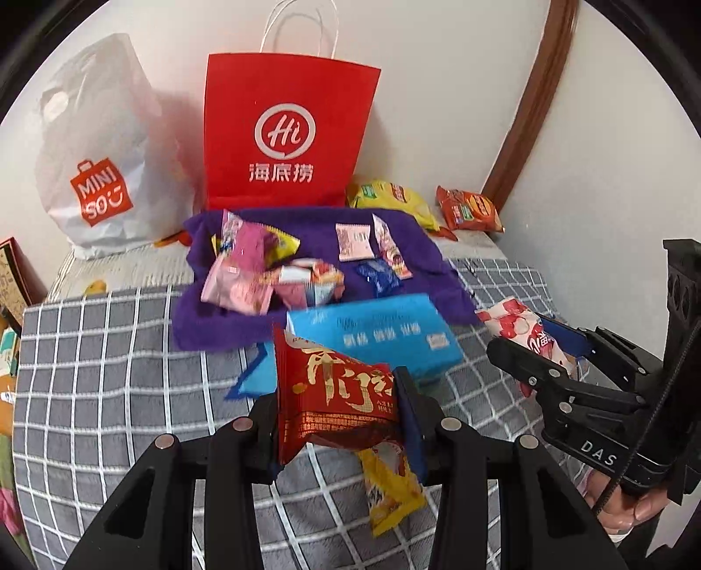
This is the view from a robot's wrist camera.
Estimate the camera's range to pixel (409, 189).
0.525 metres

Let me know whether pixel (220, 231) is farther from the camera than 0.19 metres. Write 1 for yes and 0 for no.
1

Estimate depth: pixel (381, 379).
0.105 metres

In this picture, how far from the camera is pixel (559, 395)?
0.094 metres

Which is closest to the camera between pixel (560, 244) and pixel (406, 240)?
pixel (406, 240)

